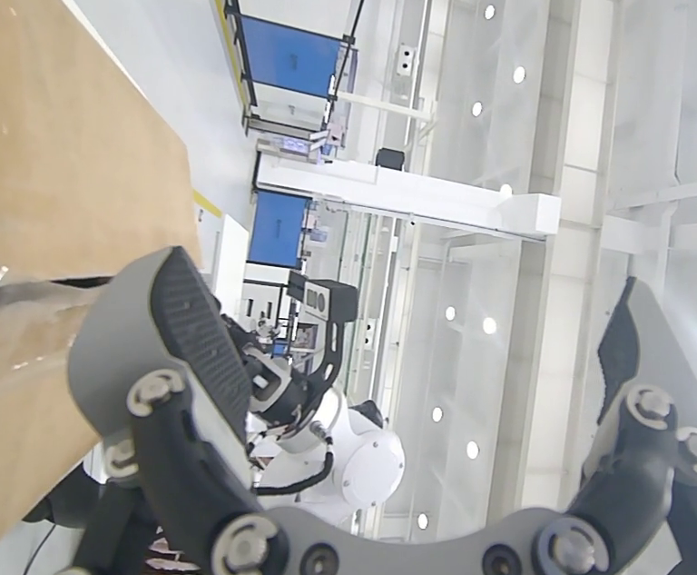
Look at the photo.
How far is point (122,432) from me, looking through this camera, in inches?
3 inches
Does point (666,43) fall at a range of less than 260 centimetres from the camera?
no
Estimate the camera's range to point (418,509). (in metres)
7.03 metres
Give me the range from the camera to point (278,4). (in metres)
3.61 metres
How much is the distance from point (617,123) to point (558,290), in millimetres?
2050 millimetres
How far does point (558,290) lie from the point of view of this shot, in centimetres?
469 centimetres
